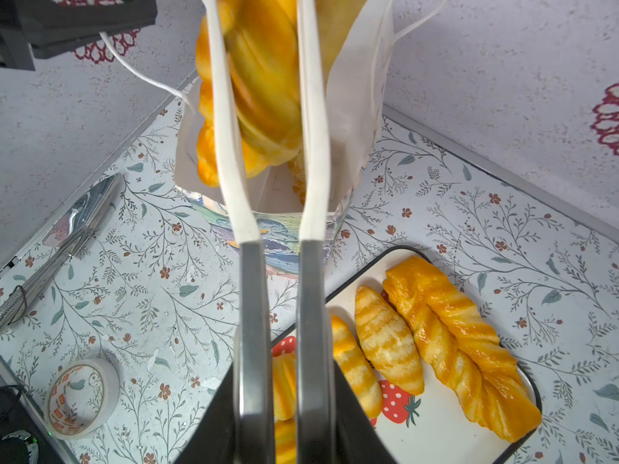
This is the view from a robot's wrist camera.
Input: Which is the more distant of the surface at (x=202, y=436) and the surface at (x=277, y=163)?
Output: The surface at (x=277, y=163).
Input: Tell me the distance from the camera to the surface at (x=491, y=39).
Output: 0.376 meters.
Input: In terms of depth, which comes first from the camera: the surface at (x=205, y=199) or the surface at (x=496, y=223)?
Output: The surface at (x=205, y=199).
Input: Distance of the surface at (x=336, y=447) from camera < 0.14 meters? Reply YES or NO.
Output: YES.
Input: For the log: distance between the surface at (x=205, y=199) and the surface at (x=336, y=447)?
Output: 0.145 meters.
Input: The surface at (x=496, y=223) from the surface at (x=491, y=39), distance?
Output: 0.251 meters.
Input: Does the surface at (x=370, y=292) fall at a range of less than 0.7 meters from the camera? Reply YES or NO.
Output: YES.
